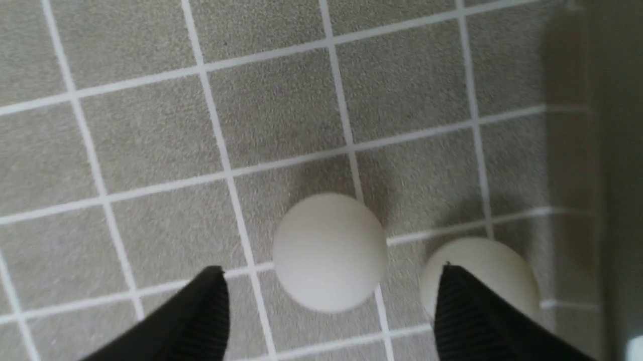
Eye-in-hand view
The camera sees pixel (374, 99) at a depth of one hundred sixty-eight millimetres.
Pixel (595, 266) has a depth from the camera of one hundred eighty millimetres.
The camera sees pixel (350, 147) at a depth of one hundred seventy-one millimetres.
Looking through the camera, pixel (70, 219) is about one hundred seventy-four millimetres away.
Pixel (515, 86) sits one hundred sixty-eight millimetres from the camera.
In this image, the depth of pixel (124, 21) is roughly one hundred sixty-two millimetres.
